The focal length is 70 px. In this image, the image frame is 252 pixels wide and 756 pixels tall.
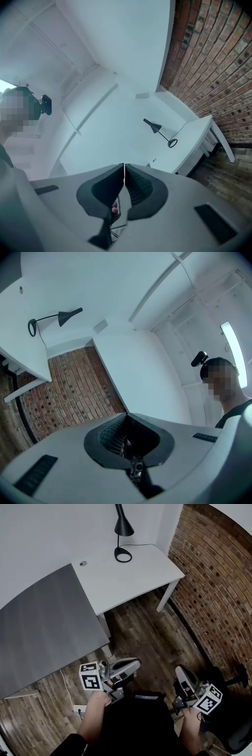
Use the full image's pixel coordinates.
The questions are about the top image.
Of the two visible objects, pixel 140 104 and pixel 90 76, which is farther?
pixel 90 76

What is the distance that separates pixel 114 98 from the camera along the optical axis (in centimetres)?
126.1

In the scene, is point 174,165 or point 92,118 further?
point 92,118

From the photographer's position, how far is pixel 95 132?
1226mm

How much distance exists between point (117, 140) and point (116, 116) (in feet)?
1.242

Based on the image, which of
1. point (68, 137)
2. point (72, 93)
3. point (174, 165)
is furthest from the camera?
point (72, 93)

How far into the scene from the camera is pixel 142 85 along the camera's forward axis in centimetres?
103.5

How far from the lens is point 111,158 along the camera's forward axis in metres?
1.095

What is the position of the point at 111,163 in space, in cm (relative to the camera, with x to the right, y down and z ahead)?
(-22.8, 58.5, 108.2)

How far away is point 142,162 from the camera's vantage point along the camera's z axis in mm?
996

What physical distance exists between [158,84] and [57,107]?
2.288 m

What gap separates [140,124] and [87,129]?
0.934 metres

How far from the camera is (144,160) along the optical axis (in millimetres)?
995

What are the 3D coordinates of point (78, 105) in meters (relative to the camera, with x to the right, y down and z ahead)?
(-0.983, -0.423, 1.346)

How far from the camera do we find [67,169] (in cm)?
123.5

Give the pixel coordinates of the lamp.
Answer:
[155, 128]

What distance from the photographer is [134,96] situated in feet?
3.810

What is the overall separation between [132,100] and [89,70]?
1350 mm
